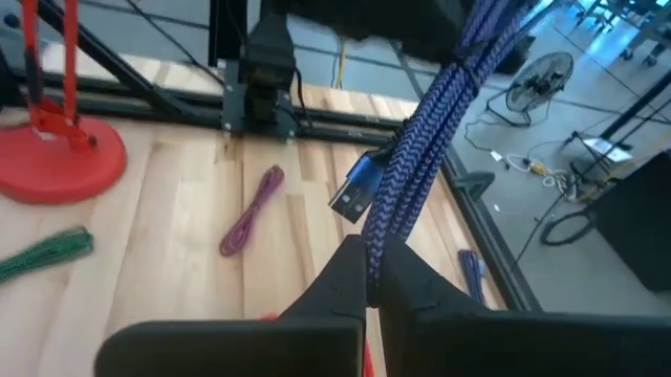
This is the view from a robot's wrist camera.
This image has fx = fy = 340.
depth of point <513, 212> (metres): 2.05
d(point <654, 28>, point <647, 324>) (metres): 6.43
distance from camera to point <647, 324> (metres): 0.04
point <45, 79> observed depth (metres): 0.51
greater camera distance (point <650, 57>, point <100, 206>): point <650, 57>
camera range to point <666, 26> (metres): 4.34
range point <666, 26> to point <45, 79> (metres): 6.37
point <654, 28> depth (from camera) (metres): 4.42
